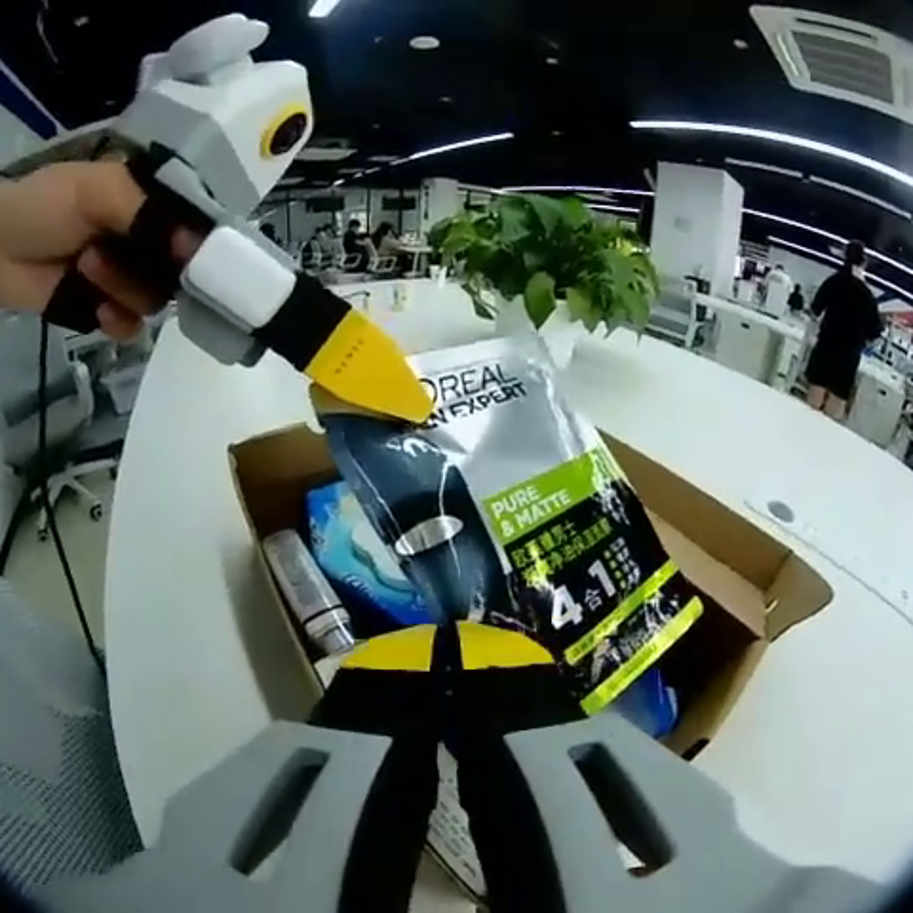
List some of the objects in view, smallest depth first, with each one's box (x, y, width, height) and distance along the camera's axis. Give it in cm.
blue plastic package: [612, 668, 67, 70]; 13.8 cm
white bottle: [262, 529, 94, 127]; 19.9 cm
brown cardboard box: [230, 426, 603, 468]; 22.1 cm
blue plastic package: [306, 481, 130, 147]; 25.3 cm
green potted plant: [428, 194, 232, 139]; 51.6 cm
white office chair: [95, 325, 61, 92]; 172.9 cm
white office chair: [647, 283, 53, 67]; 271.2 cm

